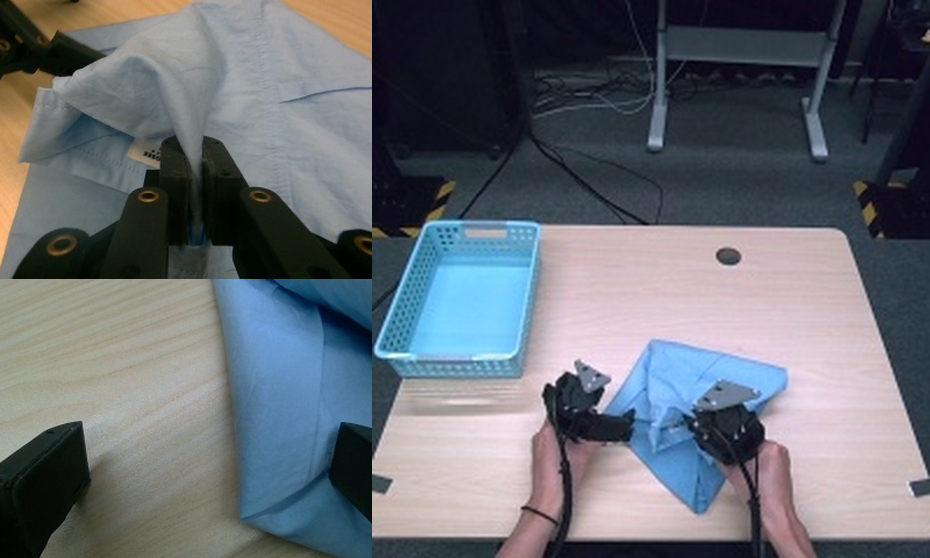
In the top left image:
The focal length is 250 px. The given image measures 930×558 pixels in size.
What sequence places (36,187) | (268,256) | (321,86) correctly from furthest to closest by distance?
(321,86)
(36,187)
(268,256)

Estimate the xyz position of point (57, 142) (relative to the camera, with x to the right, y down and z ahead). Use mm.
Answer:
(-65, 1, 123)

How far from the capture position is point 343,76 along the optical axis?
18.0 cm

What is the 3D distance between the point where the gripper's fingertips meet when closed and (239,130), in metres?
0.047

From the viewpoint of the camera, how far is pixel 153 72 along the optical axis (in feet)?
0.317

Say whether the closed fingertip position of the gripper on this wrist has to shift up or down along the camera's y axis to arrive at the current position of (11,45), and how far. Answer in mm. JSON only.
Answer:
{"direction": "up", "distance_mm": 52}

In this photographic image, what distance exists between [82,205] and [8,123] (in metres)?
0.083

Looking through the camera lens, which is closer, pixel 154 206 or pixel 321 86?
pixel 154 206

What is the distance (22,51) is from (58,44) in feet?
0.056

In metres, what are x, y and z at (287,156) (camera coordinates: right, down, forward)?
(0.054, 0.009, 0.138)

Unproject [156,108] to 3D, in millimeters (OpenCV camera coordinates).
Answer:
(-13, -13, 107)

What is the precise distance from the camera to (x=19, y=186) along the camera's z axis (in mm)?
129

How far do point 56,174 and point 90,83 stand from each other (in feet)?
0.168

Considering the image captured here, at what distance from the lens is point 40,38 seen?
0.116 meters

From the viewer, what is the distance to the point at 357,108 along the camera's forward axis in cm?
16.7

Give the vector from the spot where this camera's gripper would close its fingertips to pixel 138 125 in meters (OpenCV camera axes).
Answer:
(-0.023, -0.015, 0.004)

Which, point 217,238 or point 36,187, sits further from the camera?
point 36,187

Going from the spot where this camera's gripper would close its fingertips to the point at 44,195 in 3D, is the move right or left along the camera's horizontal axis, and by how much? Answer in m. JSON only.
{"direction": "left", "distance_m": 0.066}

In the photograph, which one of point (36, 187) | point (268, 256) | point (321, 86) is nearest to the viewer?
point (268, 256)

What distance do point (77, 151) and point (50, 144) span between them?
13mm

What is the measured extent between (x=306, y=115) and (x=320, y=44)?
0.222 feet

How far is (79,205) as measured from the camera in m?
0.109

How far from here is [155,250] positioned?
51 mm

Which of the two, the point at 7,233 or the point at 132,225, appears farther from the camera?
the point at 7,233

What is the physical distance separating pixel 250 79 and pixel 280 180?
0.254 ft

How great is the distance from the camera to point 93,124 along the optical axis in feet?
0.434

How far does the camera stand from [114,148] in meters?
0.129
